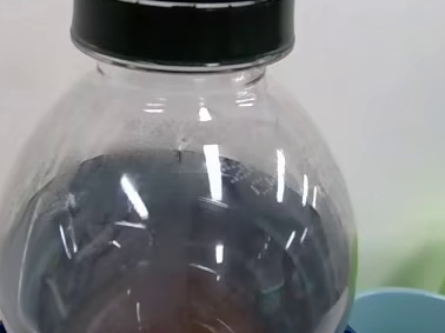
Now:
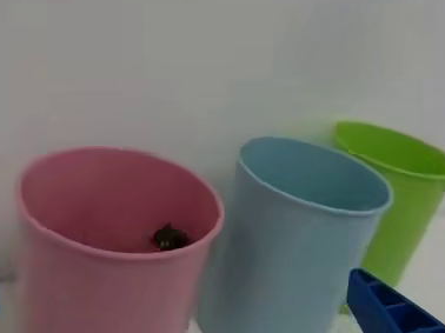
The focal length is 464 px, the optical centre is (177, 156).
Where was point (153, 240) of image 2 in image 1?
out of view
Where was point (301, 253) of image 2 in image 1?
out of view
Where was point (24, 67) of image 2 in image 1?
out of view
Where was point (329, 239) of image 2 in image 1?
out of view
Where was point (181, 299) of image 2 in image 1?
out of view
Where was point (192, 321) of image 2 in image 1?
out of view
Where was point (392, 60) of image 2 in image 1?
out of view
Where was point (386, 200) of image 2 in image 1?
out of view
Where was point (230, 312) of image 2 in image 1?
out of view
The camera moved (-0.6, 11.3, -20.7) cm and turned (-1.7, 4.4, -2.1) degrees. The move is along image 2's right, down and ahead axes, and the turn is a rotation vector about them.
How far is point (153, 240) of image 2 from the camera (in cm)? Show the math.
Same point in image 1: out of view, so can't triangulate
Estimated depth: about 45.9 cm
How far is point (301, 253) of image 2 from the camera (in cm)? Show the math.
Same point in image 1: out of view, so can't triangulate
Estimated depth: about 43.6 cm
